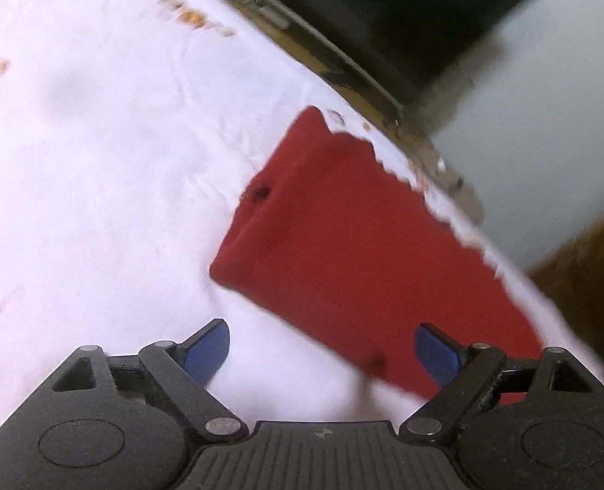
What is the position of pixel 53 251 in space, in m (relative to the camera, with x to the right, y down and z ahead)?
(-0.096, 0.002, 0.109)

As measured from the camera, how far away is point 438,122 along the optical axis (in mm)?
1071

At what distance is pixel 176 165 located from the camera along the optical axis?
0.576 feet

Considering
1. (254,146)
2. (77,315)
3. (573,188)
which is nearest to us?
(77,315)

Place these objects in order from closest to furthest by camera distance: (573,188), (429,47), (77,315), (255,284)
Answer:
(77,315) → (255,284) → (429,47) → (573,188)

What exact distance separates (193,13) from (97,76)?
0.696ft

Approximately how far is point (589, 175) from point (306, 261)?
1414 mm

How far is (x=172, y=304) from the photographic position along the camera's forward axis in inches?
5.19

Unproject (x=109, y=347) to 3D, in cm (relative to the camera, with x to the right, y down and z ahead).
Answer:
(-6.9, 3.6, 10.6)

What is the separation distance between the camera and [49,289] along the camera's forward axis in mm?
100

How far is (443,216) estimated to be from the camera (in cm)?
43.3

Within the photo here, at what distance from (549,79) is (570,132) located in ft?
0.733

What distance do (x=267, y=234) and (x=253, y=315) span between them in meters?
0.044

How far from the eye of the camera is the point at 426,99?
92.2 centimetres

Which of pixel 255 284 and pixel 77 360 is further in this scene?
pixel 255 284

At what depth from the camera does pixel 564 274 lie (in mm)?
1136

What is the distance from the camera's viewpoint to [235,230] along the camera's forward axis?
0.174m

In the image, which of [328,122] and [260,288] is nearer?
[260,288]

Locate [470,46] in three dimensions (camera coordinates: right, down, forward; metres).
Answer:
(0.415, -0.504, 0.695)

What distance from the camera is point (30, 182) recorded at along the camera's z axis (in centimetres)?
11.3

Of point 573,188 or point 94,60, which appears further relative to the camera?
point 573,188

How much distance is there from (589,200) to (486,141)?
561 mm

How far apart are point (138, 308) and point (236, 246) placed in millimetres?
58
